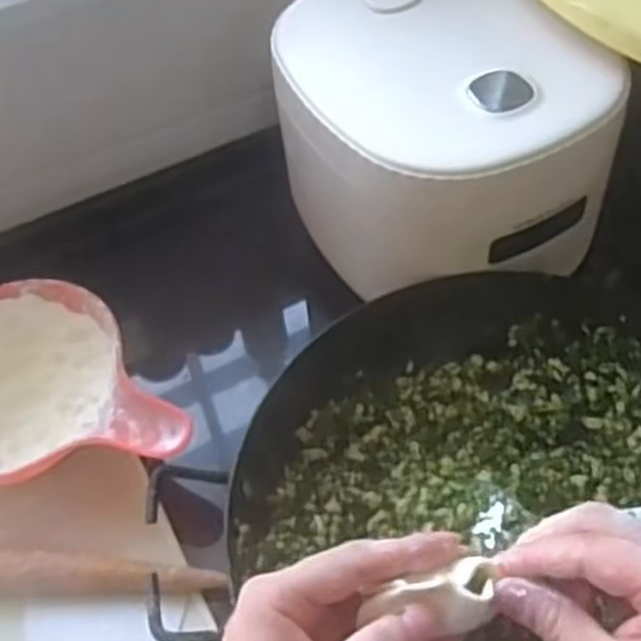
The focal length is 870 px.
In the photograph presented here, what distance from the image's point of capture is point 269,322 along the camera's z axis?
1081 millimetres

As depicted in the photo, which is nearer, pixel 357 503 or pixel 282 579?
pixel 282 579

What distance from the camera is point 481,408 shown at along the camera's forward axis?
62.3 centimetres

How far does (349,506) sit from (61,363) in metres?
0.25

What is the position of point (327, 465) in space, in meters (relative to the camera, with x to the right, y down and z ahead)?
(0.004, 0.094, 0.585)

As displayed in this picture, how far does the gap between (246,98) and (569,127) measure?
0.41 metres

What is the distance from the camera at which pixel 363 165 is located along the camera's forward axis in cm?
54.6

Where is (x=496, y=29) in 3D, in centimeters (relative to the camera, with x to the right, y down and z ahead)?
(12.2, -20.2, 59.3)

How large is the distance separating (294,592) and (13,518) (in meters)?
0.34

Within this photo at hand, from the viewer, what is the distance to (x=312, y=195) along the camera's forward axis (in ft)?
2.14

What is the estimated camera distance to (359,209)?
586mm

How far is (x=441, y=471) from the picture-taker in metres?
0.59

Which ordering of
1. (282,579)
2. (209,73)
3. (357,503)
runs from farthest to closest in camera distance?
(209,73), (357,503), (282,579)

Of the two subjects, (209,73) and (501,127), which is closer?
(501,127)

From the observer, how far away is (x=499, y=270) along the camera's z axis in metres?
0.60

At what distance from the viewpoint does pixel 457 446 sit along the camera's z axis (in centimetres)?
61.3

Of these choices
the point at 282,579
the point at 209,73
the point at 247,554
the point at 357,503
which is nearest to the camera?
the point at 282,579

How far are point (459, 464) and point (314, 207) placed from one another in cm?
21.7

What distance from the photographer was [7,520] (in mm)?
609

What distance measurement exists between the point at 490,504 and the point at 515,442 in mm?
84

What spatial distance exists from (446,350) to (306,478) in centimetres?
13.7

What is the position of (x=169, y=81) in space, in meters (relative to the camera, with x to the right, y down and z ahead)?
(-0.149, -0.236, 0.846)
